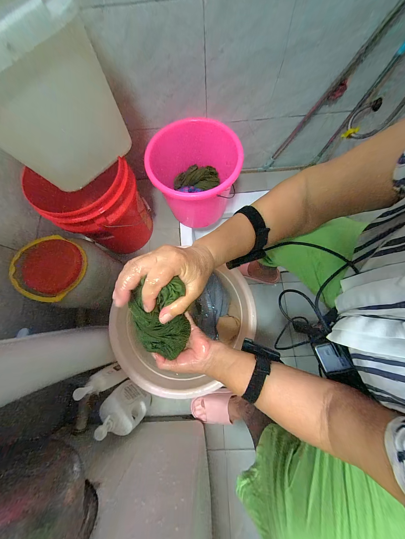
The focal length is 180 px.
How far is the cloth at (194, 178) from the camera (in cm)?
86.0
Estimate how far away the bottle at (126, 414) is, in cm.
57.6
